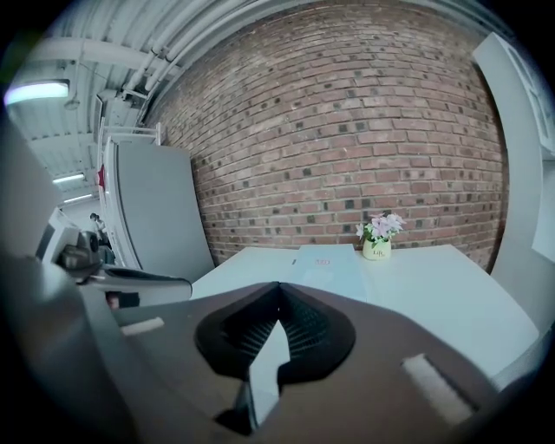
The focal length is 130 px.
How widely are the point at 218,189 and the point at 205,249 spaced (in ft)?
1.492

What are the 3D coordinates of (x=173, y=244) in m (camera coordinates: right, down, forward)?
(-0.647, 0.151, 0.663)

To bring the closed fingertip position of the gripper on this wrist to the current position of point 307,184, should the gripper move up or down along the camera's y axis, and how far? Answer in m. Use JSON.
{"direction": "up", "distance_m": 0.222}

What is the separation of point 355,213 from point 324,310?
1.967 ft

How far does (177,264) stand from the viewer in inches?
26.45

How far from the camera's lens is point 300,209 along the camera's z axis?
0.652 m

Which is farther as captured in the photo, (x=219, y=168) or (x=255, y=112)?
(x=219, y=168)

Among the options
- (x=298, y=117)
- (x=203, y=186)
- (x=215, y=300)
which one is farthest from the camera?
(x=203, y=186)

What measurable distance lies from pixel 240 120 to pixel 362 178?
730 millimetres

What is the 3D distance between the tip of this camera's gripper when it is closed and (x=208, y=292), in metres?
0.494

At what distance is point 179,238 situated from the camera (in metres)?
0.711

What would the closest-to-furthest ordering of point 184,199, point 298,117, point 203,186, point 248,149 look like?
1. point 298,117
2. point 248,149
3. point 184,199
4. point 203,186

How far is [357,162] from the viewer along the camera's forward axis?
0.498 meters

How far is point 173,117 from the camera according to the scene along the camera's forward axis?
0.867 meters

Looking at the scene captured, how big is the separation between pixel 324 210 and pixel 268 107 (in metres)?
0.622

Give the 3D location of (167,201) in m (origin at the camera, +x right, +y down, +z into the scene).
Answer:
(-0.671, -0.108, 0.646)

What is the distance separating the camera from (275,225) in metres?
0.730

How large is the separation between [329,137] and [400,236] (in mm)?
575

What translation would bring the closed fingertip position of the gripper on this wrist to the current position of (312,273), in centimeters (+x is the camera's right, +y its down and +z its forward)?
(11.5, 12.2, 29.0)

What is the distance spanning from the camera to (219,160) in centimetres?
76.7

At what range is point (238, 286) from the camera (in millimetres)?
470

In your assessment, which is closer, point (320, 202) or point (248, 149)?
point (320, 202)

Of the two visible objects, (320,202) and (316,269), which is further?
(320,202)

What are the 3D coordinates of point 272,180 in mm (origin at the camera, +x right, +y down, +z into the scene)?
(-33, -203, 670)

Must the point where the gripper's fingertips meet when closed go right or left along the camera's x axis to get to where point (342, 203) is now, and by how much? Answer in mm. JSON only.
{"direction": "right", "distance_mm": 303}

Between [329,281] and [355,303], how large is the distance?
32.4 centimetres

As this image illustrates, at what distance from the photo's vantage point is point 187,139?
0.843m
